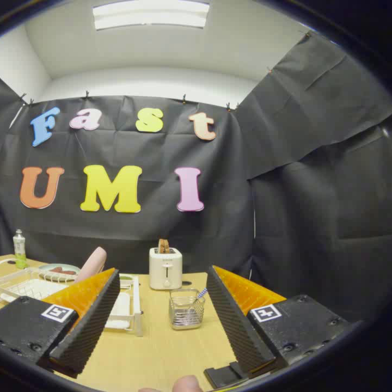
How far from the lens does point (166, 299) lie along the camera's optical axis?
450mm

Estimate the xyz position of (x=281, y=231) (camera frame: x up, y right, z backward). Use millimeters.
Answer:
(-208, 464, -835)

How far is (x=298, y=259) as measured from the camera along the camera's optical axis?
0.678m

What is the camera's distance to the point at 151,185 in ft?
3.221

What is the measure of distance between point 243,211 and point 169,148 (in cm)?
65.4

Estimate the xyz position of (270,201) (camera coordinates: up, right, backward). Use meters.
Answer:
(-0.031, 0.433, -0.950)

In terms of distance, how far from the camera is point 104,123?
96.8cm

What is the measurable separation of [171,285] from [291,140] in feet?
3.059

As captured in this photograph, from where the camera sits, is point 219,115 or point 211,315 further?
point 219,115

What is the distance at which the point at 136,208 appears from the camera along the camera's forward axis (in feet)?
3.017

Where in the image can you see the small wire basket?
[187, 309]

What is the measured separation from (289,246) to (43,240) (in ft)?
4.337

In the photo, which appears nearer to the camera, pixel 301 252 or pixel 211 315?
pixel 211 315

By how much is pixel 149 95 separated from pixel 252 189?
114.1cm

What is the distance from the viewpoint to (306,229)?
66.9 centimetres

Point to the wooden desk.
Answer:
[150,349]

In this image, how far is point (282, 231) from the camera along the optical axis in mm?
829

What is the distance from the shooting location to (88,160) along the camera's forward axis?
0.880 meters

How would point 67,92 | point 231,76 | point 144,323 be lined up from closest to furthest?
point 144,323
point 67,92
point 231,76
